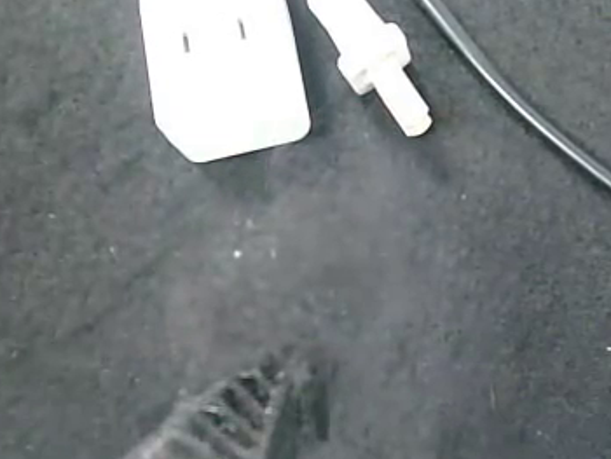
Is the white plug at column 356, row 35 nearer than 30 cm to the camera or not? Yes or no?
Yes

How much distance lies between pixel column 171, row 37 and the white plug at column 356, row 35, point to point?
Approximately 4.0 cm.

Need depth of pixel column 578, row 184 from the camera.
It's about 16.8 cm away.

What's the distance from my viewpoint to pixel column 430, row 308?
16.9 cm, roughly.

